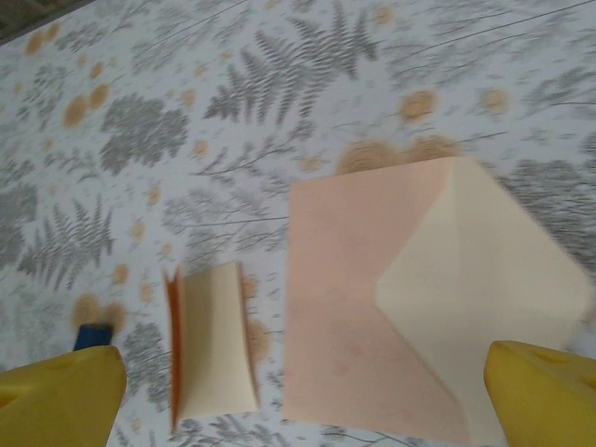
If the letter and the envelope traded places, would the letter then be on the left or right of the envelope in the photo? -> right
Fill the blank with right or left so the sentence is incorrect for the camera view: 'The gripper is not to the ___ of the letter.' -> right
